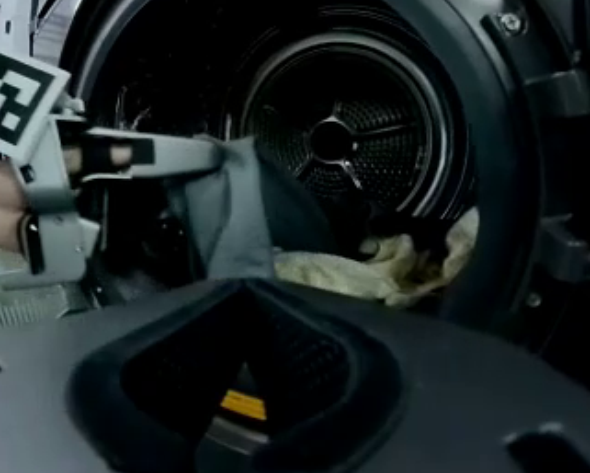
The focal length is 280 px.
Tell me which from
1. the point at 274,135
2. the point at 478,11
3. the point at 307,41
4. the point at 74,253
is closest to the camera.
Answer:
the point at 478,11

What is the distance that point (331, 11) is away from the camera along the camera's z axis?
0.453m

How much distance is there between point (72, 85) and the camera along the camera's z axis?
0.211m

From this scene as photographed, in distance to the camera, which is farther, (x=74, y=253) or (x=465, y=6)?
(x=74, y=253)

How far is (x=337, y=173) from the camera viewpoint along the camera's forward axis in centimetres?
62.0

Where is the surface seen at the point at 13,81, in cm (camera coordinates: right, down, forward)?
(-16.9, -7.9, 9.6)

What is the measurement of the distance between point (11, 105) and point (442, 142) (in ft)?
2.048

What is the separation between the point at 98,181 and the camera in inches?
6.08

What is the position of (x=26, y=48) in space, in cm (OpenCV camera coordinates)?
(-359.9, -222.0, 203.6)

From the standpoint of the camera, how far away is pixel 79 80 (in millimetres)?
205

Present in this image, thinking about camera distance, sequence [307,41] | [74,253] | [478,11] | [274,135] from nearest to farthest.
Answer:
[478,11] < [74,253] < [307,41] < [274,135]

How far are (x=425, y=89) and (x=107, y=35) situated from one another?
548 mm

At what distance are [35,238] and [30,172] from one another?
0.150 feet

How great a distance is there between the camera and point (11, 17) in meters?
1.708

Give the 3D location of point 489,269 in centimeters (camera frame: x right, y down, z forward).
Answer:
(10.9, 2.5, 15.2)

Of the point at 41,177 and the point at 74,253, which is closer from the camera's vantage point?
the point at 41,177

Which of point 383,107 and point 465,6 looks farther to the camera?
point 383,107

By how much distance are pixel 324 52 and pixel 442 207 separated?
40.9 centimetres

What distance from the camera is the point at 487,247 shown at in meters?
0.147

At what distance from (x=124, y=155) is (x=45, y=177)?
52mm

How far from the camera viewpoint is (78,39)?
18.1cm

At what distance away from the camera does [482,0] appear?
0.095 meters

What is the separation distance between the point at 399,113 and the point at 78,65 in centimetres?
57.0
